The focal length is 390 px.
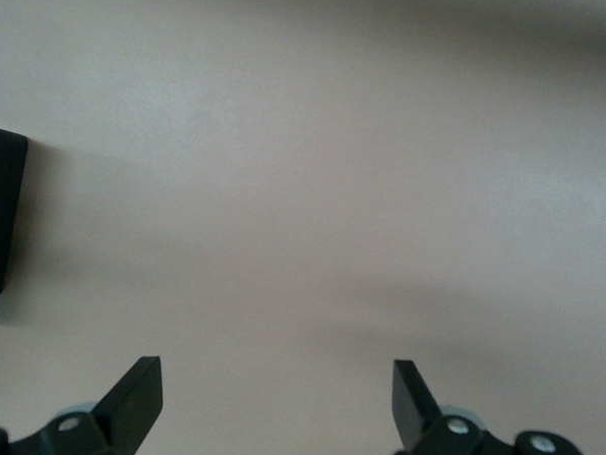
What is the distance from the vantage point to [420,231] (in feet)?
1.66

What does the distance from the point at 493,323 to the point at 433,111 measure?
28.6 centimetres

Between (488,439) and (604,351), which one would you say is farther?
(604,351)

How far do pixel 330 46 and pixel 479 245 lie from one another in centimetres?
31.6

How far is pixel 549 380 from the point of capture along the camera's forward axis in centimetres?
51.5

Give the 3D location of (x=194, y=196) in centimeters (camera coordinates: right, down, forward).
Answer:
(-14.1, -4.0, 51.5)

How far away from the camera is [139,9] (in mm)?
497

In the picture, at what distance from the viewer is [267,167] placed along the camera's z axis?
1.664ft

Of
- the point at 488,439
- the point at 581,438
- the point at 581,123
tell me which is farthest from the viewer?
the point at 581,438

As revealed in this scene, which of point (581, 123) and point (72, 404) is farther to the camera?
point (72, 404)

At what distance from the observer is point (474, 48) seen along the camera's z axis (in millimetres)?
481

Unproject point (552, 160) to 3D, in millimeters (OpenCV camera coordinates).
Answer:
(316, -85, 489)

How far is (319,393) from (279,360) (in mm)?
71

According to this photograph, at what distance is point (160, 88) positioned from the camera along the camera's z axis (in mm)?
505

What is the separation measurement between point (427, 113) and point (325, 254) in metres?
0.22

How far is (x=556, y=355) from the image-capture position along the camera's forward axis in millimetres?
512

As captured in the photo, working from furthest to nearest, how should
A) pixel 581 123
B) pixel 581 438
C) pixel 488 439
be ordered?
1. pixel 581 438
2. pixel 581 123
3. pixel 488 439

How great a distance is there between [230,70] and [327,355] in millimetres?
392

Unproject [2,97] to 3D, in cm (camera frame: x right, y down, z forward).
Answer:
(-39.4, -17.1, 51.5)

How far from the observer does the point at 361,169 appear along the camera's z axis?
50.2 cm

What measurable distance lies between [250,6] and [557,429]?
0.68 metres

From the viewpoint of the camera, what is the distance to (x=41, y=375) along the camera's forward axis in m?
0.55
